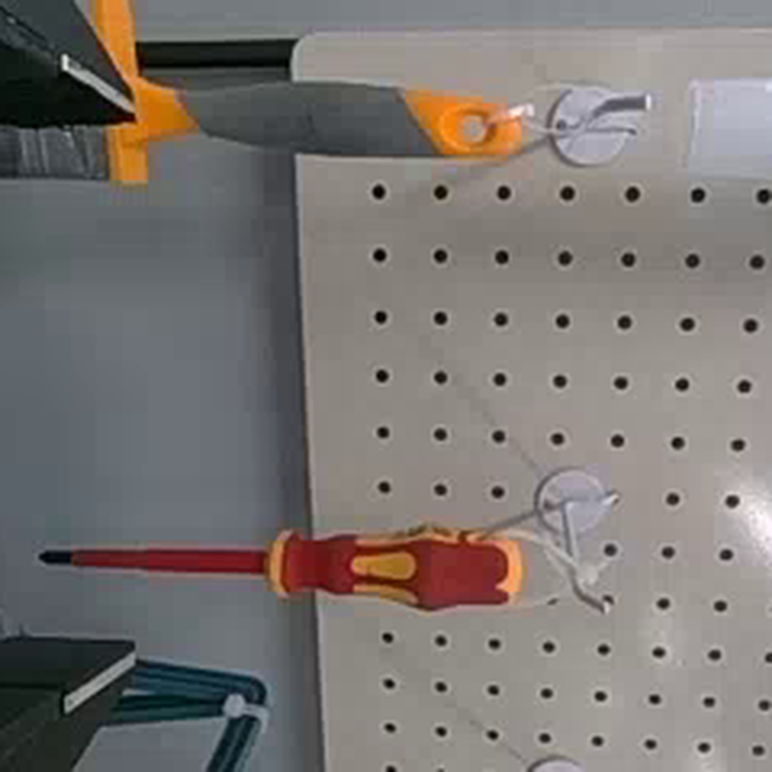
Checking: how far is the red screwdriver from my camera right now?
26.4 cm.
